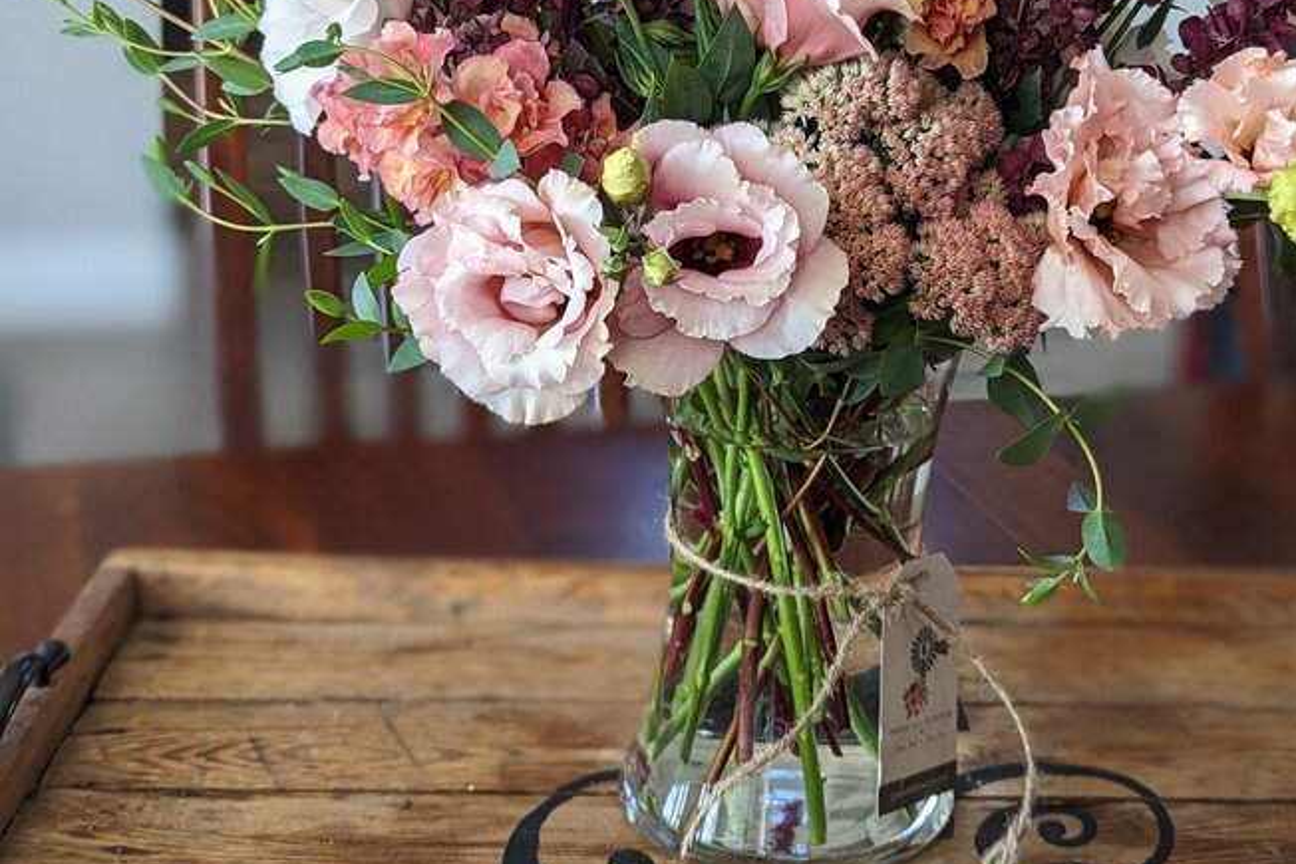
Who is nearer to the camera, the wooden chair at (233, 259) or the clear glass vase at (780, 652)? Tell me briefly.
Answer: Pretty sure it's the clear glass vase.
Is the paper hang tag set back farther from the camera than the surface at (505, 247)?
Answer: yes
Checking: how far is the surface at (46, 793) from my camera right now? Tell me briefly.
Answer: Maybe 1152 mm.
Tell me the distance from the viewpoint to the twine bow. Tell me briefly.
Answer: Somewhere near 1085 mm.
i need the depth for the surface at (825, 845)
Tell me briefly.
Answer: Close to 1115 mm.
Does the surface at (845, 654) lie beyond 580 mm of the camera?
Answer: yes
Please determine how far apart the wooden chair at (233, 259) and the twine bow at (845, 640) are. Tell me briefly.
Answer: That's roughly 593 mm.
